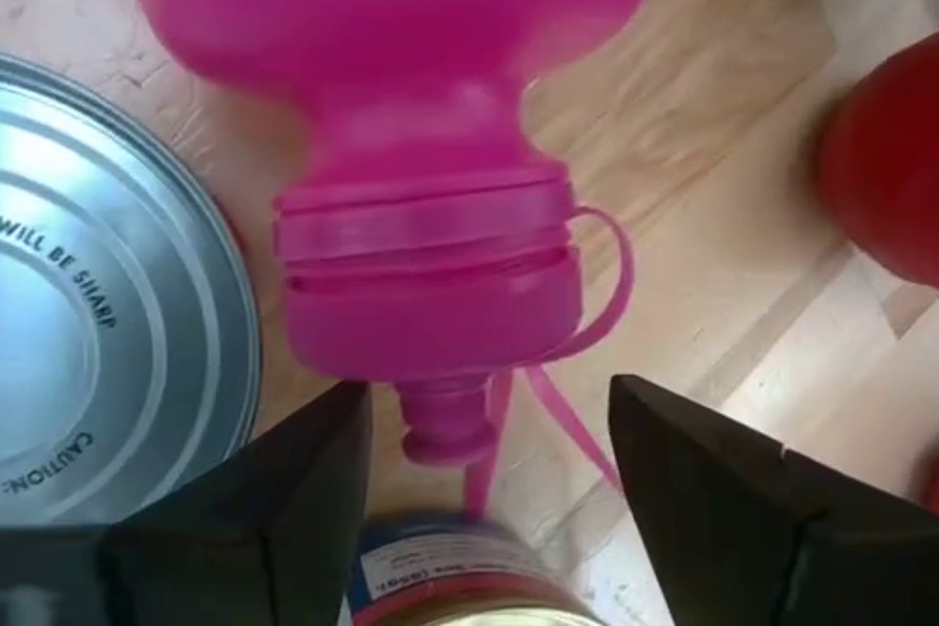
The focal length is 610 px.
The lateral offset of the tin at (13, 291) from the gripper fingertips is 7.2 centimetres left.
